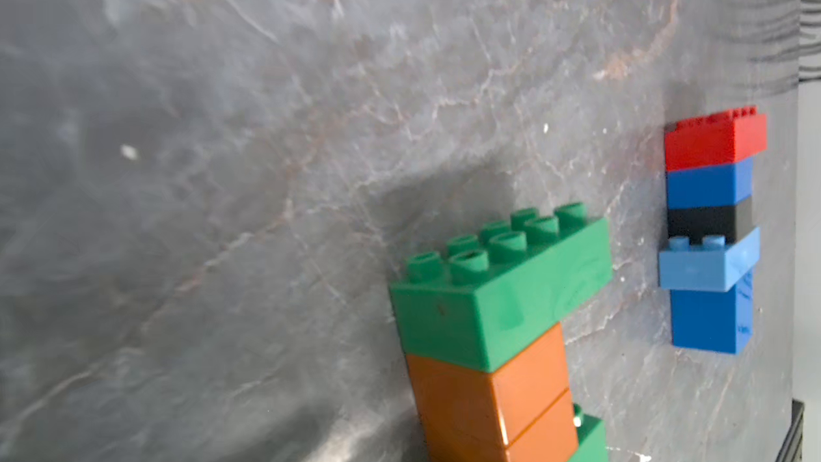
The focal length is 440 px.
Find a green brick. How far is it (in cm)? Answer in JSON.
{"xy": [478, 301], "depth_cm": 9.8}
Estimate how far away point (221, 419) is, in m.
0.09
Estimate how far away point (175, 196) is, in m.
0.09
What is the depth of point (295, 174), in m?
0.10
